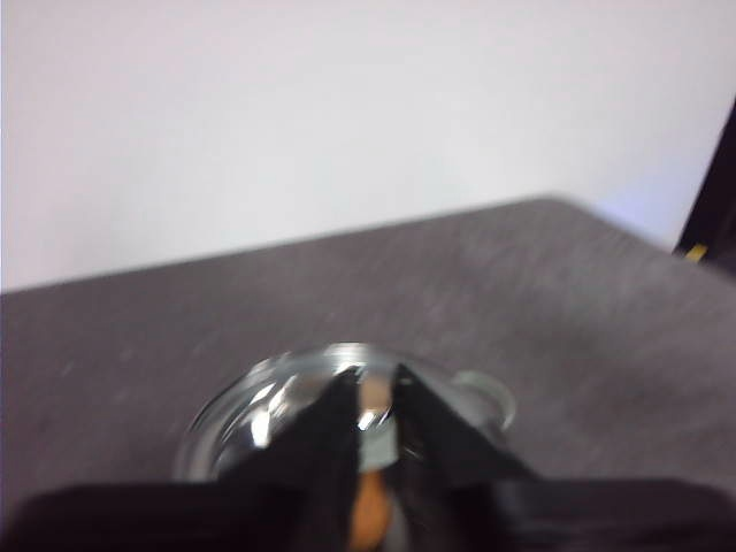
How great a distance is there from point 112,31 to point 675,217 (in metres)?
1.595

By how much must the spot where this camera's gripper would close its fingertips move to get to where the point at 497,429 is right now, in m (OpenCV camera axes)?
(0.094, 0.093, 0.277)

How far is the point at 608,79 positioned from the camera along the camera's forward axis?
3.666 ft

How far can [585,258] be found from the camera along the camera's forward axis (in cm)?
93.8

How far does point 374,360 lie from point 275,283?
35.5 cm

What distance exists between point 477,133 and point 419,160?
0.448ft

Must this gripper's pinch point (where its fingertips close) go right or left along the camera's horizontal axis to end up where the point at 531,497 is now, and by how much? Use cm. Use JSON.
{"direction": "right", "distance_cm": 1.6}

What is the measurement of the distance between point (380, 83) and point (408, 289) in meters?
0.331

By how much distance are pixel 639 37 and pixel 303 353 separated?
3.482 ft

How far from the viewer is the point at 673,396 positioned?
0.658 m

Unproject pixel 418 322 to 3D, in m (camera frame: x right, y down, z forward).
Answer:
(0.058, 0.065, 0.731)

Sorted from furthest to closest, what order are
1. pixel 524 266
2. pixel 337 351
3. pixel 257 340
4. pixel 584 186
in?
1. pixel 584 186
2. pixel 524 266
3. pixel 257 340
4. pixel 337 351

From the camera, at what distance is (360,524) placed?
15.77 inches

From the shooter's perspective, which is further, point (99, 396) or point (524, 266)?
point (524, 266)

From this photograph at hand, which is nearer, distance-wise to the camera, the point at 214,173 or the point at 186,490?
the point at 186,490

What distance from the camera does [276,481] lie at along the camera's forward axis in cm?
7.7

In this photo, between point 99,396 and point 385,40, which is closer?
point 99,396

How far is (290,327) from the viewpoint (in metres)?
0.694

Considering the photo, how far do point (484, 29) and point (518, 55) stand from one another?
10.0 centimetres

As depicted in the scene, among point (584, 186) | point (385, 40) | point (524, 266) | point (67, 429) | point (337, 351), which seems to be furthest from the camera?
point (584, 186)

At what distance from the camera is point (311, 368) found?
1.462 ft

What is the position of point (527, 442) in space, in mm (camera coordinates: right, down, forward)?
(164, 181, 572)

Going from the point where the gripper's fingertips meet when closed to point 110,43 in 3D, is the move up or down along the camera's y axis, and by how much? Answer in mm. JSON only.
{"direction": "up", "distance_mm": 303}

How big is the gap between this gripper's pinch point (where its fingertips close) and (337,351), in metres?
0.333

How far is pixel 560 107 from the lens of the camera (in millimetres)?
1082

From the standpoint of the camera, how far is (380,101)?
84.8 centimetres

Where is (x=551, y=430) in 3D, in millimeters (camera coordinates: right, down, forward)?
(196, 173, 590)
